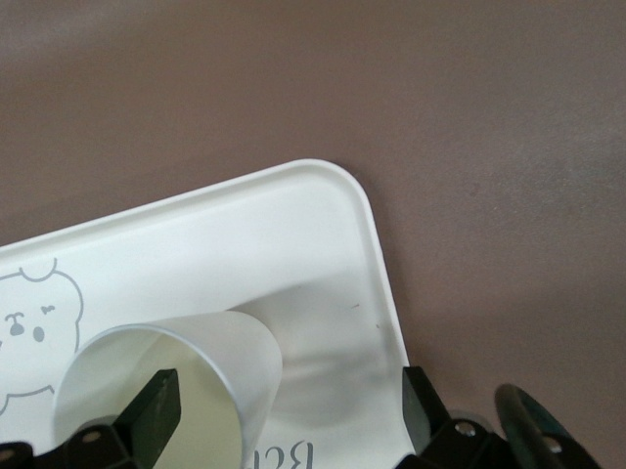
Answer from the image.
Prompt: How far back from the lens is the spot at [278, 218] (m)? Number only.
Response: 0.209

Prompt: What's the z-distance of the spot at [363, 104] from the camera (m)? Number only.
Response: 0.204

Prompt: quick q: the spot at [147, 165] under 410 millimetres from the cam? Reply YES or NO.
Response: YES

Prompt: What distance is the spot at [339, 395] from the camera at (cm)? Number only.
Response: 20.2

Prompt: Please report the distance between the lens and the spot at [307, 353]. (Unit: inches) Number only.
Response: 8.1

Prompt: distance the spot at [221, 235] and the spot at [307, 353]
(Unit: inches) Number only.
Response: 3.2

